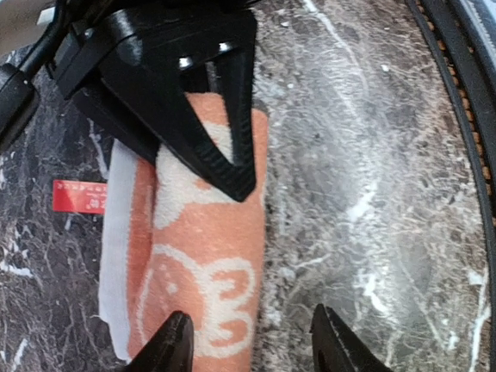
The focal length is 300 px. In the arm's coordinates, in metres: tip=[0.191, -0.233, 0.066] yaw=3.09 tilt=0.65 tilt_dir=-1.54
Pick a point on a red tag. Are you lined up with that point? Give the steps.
Red tag: pixel (74, 195)
Going straight down, the gripper lands at: (254, 316)
Offset right in the picture ≈ -0.115 m
Offset up in the picture ≈ 0.053 m
Picture right, in the arm's axes = (cos(yaw), sin(yaw)) = (cos(3.09), sin(3.09)) = (-0.999, 0.052)
Picture up, in the arm's axes = (-sin(yaw), cos(yaw)) = (-0.052, -0.999)
Move = offset right · picture right + offset up · picture up = -0.115 · (-0.999, 0.052) + 0.053 · (-0.052, -0.999) = (0.112, -0.059) m
New position = tip + move = (0.191, -0.233) + (0.112, -0.059) = (0.303, -0.292) m
Distance to move = √(0.112² + (-0.059)²) = 0.127 m
Lined up (within 0.02 m)? 0.127 ≥ 0.02, so no
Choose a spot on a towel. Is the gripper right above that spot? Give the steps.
Towel: pixel (182, 246)
Going straight down, the gripper lands at: (254, 316)
Offset right in the picture ≈ -0.025 m
Offset up in the picture ≈ 0.028 m
Picture right, in the arm's axes = (cos(yaw), sin(yaw)) = (cos(3.09), sin(3.09)) = (-0.999, 0.052)
Picture up, in the arm's axes = (-sin(yaw), cos(yaw)) = (-0.052, -0.999)
Move = offset right · picture right + offset up · picture up = -0.025 · (-0.999, 0.052) + 0.028 · (-0.052, -0.999) = (0.024, -0.029) m
New position = tip + move = (0.191, -0.233) + (0.024, -0.029) = (0.215, -0.262) m
Distance to move = √(0.024² + (-0.029)²) = 0.038 m
Lined up (within 0.02 m)? 0.038 ≥ 0.02, so no
